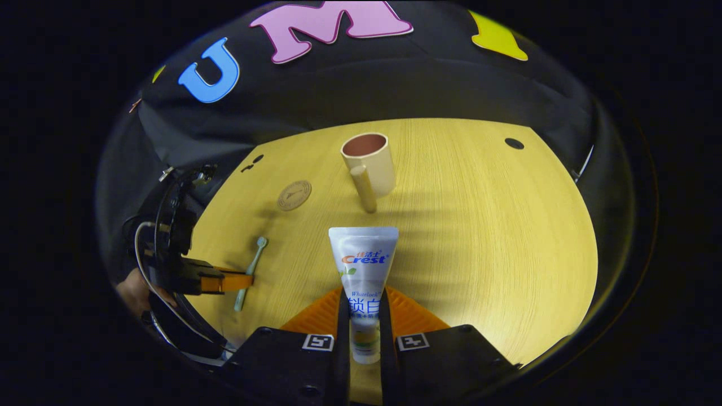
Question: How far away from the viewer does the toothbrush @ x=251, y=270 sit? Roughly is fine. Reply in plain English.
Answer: Estimated at 296 millimetres.

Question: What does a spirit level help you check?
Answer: Whether a surface is level

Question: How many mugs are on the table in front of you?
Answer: There is one mug on the table.

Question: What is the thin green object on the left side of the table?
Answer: It is a toothbrush.

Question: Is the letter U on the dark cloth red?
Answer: No, the letter U is blue.

